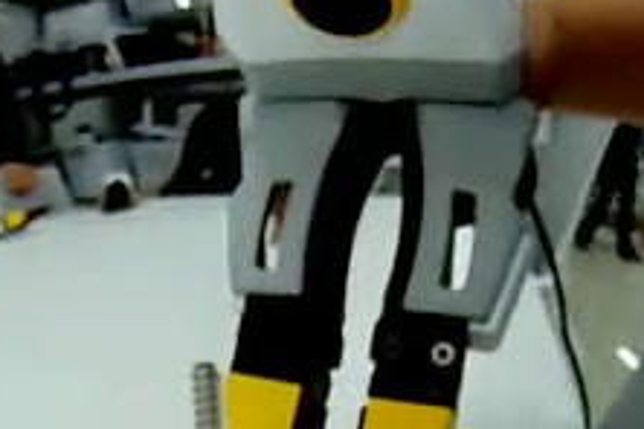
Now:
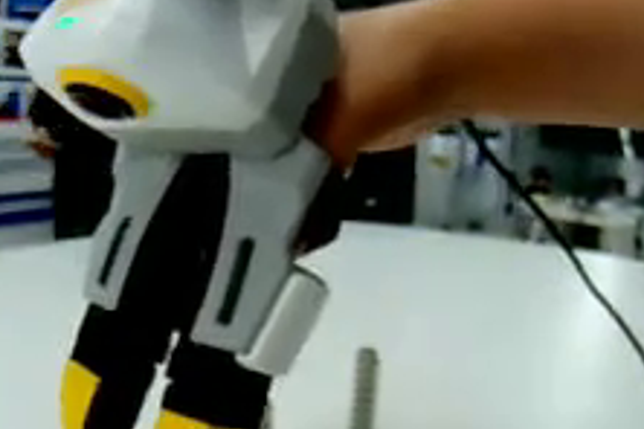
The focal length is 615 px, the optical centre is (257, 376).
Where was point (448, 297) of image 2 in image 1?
hidden
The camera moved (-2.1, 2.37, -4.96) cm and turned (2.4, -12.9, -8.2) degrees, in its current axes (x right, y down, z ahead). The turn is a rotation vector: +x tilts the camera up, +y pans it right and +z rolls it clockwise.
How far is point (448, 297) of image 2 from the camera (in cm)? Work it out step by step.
Match in image 1: hidden, so can't triangulate
Depth by eye ≈ 79.7 cm
